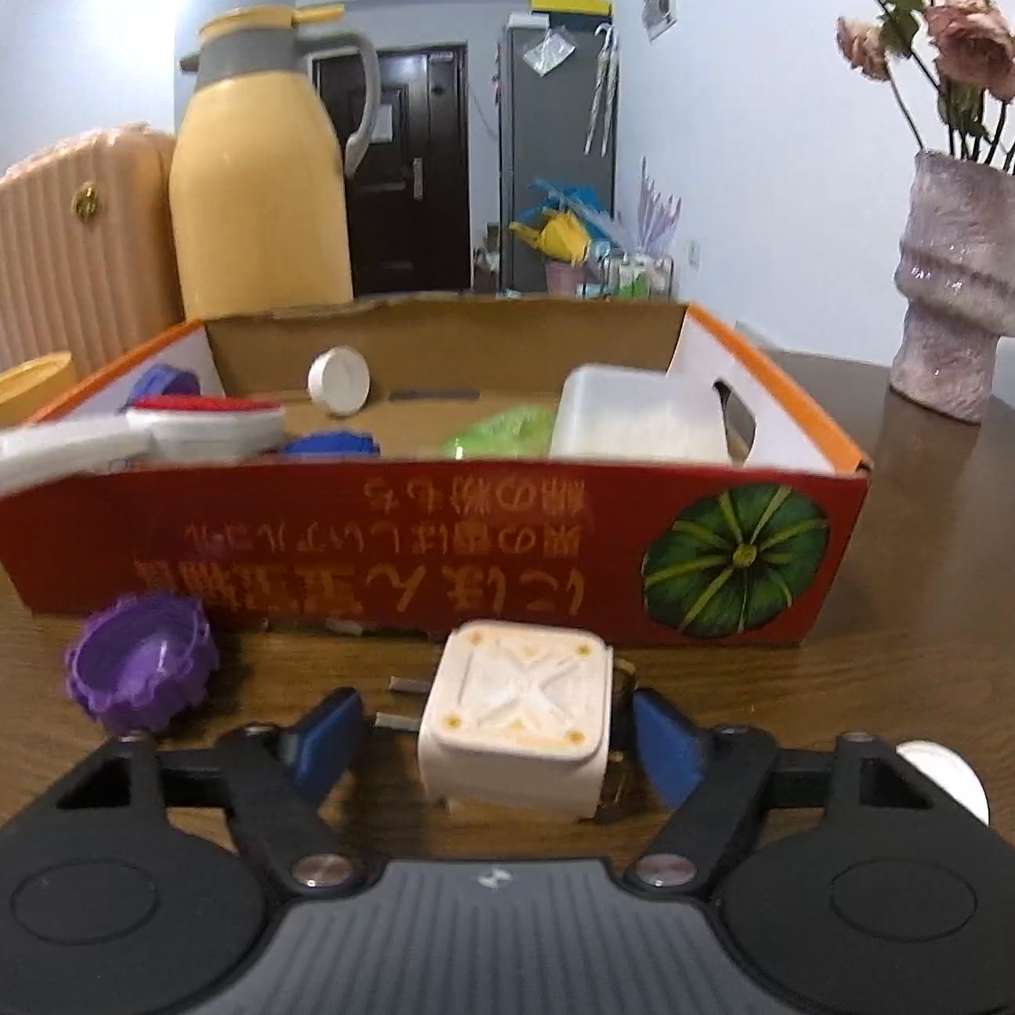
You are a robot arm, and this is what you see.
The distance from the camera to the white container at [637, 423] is 20.2 cm.
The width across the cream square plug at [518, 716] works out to 4.3 cm.
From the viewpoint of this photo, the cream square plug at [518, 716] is 12.9 cm away.
